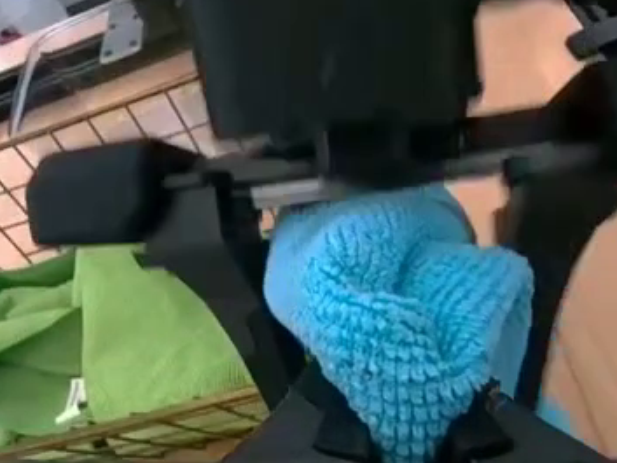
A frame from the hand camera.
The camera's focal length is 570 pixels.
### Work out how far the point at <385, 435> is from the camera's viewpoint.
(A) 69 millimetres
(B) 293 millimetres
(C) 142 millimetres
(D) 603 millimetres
(A) 69 millimetres

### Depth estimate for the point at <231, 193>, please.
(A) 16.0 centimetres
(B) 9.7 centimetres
(A) 16.0 centimetres

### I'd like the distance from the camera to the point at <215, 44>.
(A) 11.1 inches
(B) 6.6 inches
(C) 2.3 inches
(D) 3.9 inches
(D) 3.9 inches

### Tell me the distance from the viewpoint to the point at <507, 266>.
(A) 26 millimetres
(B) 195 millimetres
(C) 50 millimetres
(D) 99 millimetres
(D) 99 millimetres

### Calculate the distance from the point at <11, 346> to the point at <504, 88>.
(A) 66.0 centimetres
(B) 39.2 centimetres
(B) 39.2 centimetres

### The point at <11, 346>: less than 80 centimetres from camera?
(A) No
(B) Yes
(B) Yes

